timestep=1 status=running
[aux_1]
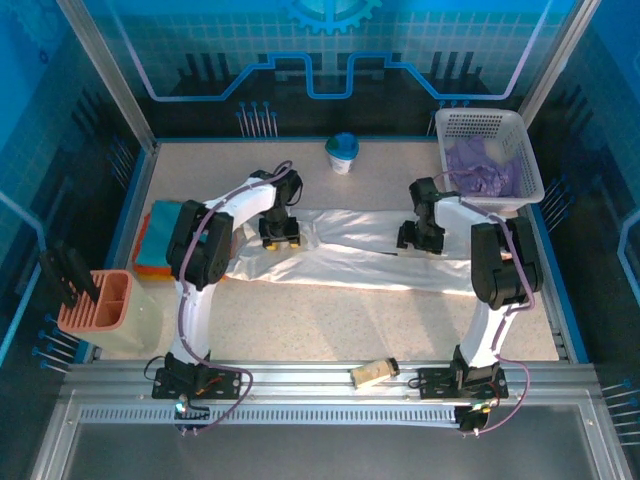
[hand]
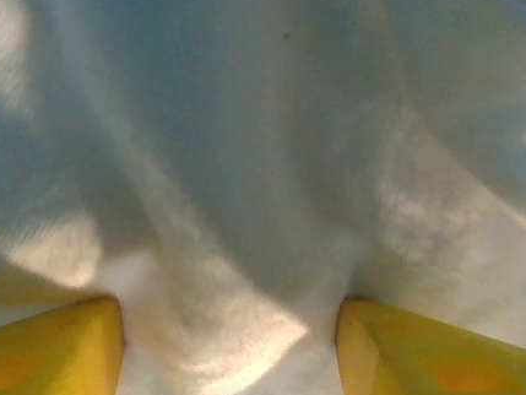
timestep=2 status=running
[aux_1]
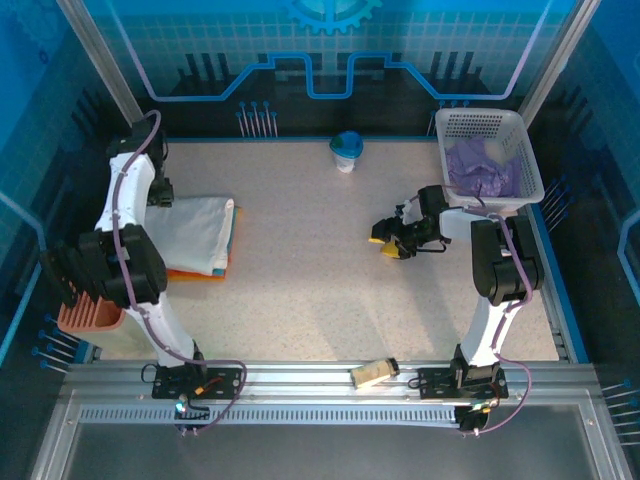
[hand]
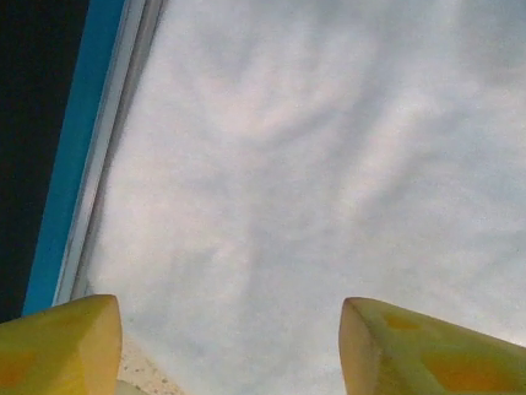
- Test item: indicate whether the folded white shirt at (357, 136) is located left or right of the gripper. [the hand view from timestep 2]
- right
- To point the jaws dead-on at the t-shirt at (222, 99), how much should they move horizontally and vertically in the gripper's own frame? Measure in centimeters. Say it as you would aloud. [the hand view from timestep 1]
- left: zero centimetres and up: five centimetres
